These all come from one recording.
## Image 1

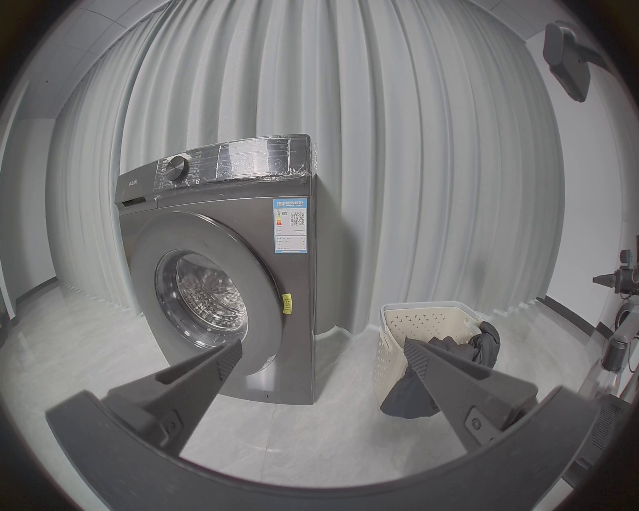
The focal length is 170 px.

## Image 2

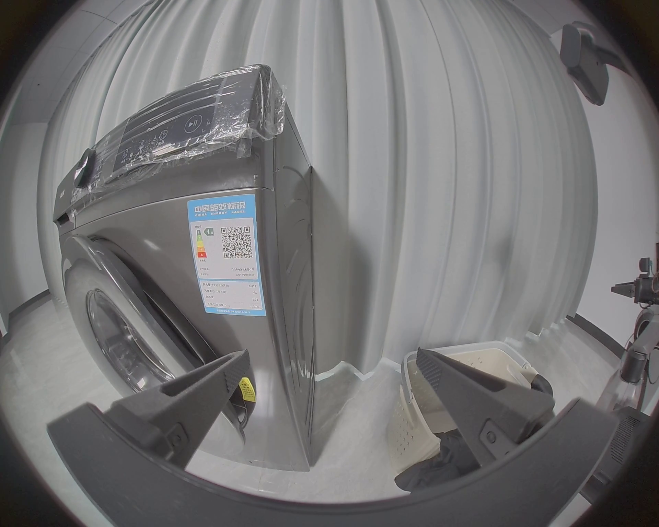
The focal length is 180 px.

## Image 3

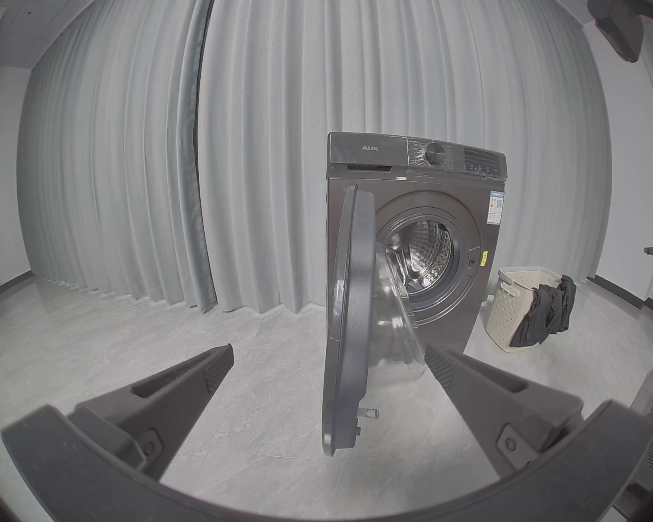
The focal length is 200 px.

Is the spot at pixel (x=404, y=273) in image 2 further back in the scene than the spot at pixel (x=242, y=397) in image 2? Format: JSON {"answer": true}
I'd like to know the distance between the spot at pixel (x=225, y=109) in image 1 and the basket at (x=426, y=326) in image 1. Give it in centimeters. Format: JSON {"answer_cm": 140}
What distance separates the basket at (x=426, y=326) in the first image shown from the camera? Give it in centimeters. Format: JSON {"answer_cm": 63}
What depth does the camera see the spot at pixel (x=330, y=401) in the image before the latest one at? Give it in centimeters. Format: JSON {"answer_cm": 61}
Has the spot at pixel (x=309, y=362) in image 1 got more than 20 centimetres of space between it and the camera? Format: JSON {"answer": true}
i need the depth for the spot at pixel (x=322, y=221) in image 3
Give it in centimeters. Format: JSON {"answer_cm": 102}
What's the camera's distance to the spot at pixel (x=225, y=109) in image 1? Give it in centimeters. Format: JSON {"answer_cm": 65}
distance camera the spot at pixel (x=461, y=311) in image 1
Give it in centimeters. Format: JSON {"answer_cm": 56}
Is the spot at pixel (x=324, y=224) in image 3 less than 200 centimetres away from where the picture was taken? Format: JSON {"answer": true}
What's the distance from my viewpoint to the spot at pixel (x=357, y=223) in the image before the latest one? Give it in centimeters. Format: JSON {"answer_cm": 60}
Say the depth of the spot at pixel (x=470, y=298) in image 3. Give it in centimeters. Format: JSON {"answer_cm": 66}
